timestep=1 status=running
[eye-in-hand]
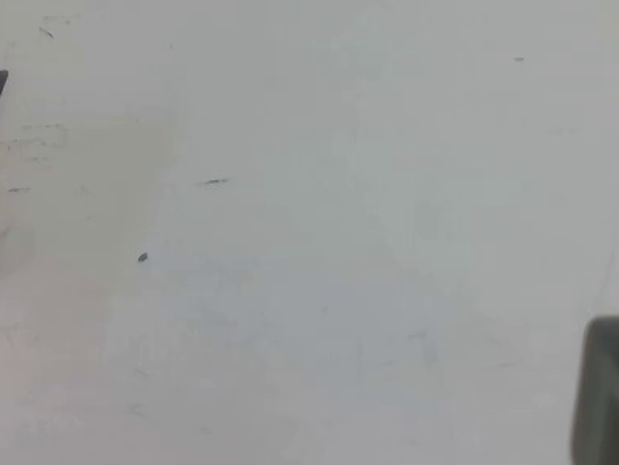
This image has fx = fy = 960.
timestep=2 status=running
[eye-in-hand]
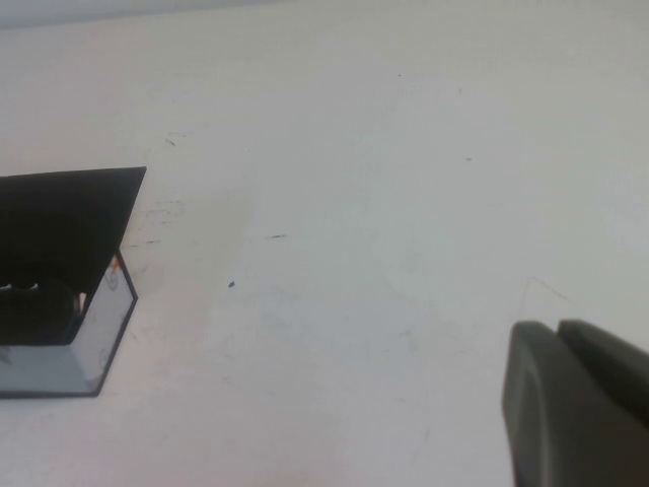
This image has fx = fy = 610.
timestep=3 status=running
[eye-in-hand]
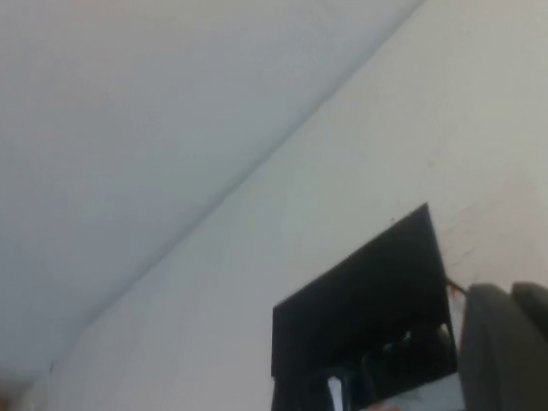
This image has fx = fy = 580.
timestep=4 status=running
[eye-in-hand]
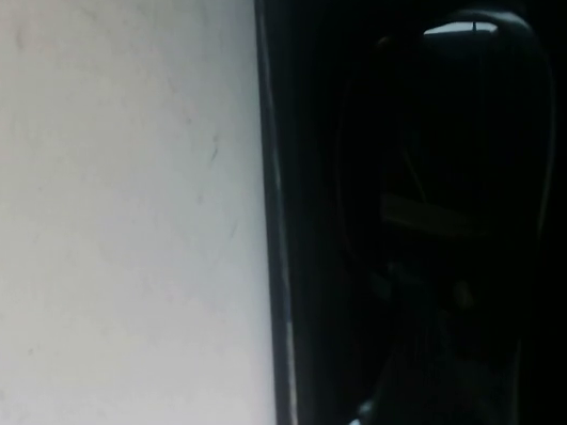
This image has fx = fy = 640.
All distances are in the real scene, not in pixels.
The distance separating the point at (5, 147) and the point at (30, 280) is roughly 3.2 cm.
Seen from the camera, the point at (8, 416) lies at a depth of 16.1 cm.
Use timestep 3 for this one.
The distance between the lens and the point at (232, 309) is 67.0 cm.
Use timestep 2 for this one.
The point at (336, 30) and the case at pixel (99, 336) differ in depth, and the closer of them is the case at pixel (99, 336).
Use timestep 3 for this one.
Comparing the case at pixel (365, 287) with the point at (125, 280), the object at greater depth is the point at (125, 280).
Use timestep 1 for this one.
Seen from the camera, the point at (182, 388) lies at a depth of 29.6 cm.
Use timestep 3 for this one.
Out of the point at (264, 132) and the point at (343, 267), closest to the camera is the point at (343, 267).
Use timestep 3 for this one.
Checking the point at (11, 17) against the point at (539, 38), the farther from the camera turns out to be the point at (11, 17).
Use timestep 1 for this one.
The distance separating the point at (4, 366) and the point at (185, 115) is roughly 14.4 cm.
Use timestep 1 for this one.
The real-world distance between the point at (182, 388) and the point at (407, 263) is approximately 8.9 cm.
